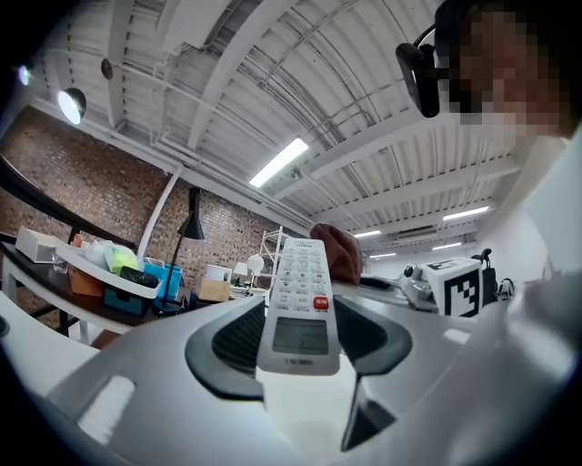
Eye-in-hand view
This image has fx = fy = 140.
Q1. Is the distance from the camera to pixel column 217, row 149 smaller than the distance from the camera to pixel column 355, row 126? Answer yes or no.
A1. no

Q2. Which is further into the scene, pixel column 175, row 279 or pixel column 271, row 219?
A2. Probably pixel column 271, row 219.

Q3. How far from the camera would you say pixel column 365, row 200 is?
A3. Roughly 9.9 feet from the viewpoint.

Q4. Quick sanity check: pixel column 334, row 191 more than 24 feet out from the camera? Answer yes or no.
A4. no

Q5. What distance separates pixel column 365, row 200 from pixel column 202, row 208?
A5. My estimate is 11.4 feet.

